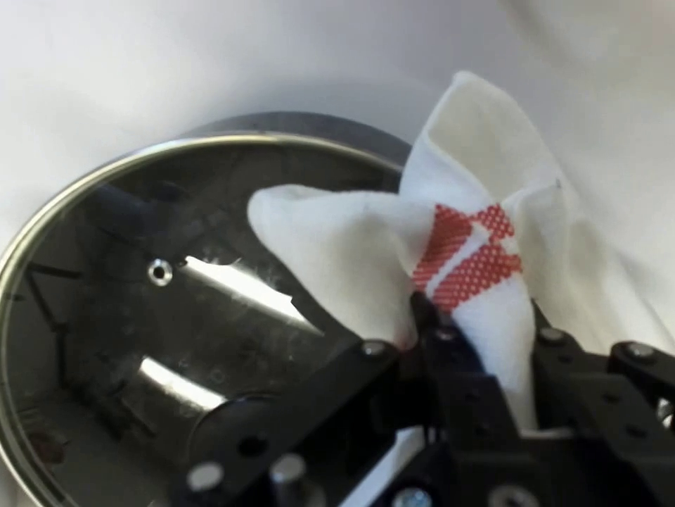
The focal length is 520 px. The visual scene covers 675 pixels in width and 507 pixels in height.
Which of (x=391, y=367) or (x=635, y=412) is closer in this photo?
(x=635, y=412)

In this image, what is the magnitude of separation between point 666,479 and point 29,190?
341 millimetres

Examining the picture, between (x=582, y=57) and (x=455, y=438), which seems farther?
(x=582, y=57)

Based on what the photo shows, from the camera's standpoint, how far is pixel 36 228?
233mm

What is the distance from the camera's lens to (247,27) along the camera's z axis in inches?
10.74

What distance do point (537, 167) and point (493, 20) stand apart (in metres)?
0.141

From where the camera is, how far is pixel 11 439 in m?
0.259

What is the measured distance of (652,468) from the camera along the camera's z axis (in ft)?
0.248

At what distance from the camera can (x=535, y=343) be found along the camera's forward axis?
0.408 ft

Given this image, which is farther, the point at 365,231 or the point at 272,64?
the point at 272,64

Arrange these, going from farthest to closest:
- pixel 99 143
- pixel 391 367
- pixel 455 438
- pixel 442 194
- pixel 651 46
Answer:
pixel 99 143 → pixel 651 46 → pixel 442 194 → pixel 391 367 → pixel 455 438

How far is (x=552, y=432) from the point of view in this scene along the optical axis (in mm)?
98

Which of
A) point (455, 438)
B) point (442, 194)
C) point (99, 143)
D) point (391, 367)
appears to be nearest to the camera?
point (455, 438)

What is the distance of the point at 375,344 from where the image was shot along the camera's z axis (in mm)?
120

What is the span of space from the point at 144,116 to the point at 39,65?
5.7 cm

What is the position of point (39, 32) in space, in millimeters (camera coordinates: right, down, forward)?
(-154, -115, 279)

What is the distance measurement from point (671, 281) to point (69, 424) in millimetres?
365

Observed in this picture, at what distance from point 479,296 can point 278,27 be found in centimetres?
20.3

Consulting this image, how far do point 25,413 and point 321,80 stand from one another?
22.6cm

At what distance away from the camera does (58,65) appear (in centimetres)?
28.6

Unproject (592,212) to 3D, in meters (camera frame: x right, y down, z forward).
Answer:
(0.155, -0.025, 0.303)

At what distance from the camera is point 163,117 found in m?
0.295

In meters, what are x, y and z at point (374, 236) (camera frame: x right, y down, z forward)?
(0.011, -0.005, 0.152)
